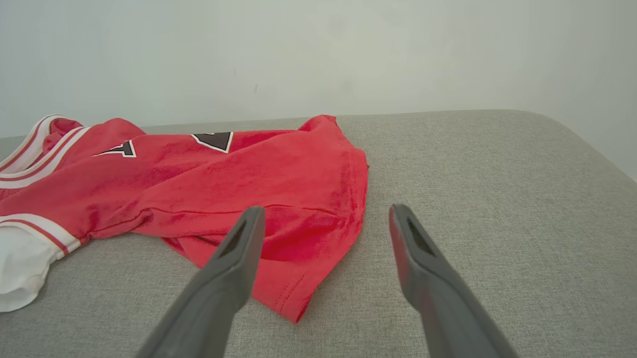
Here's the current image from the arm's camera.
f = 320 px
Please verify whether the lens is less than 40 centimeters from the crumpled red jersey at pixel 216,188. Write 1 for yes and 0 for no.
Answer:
1
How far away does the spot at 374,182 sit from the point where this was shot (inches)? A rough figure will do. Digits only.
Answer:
13
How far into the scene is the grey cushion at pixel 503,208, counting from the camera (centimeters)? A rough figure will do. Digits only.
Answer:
28
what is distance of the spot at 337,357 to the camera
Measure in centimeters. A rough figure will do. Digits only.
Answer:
19
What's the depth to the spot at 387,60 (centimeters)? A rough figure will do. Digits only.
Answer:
58
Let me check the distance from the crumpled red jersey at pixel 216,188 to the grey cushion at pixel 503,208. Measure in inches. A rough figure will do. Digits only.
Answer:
10
